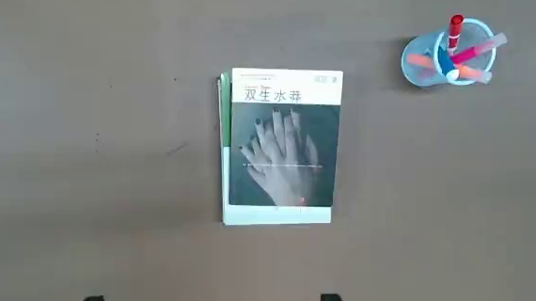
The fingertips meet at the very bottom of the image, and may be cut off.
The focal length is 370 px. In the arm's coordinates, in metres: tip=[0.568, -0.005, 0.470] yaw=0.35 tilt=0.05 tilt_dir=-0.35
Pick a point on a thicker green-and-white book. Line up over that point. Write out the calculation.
Thicker green-and-white book: pixel (225, 153)
Going straight down, the gripper lands at: (222, 164)
Error right in the image: about 0.005 m
Error up in the image: about 0.016 m
Image right, in the arm's axes = (cos(yaw), sin(yaw)) = (cos(0.35), sin(0.35)) = (0.939, 0.343)
Image up, in the arm's axes = (-sin(yaw), cos(yaw)) = (-0.343, 0.939)
Move = error right * image right + error up * image up = 0.005 * (0.939, 0.343) + 0.016 * (-0.343, 0.939) = (-0.001, 0.017) m
New position = tip + move = (0.568, -0.005) + (-0.001, 0.017) = (0.567, 0.012) m
Length of the move = sqrt((-0.001)^2 + 0.017^2) = 0.017 m
Lined up before the move (within 0.02 m)? 0.017 < 0.02, so yes
